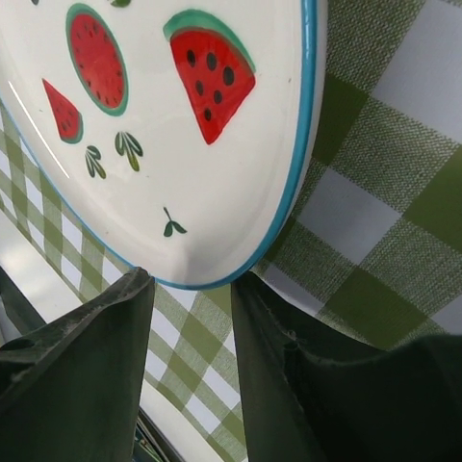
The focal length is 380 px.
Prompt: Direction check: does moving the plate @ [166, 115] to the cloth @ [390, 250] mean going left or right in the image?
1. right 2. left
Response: 1. right

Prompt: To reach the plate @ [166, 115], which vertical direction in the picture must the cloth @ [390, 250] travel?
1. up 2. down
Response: 1. up

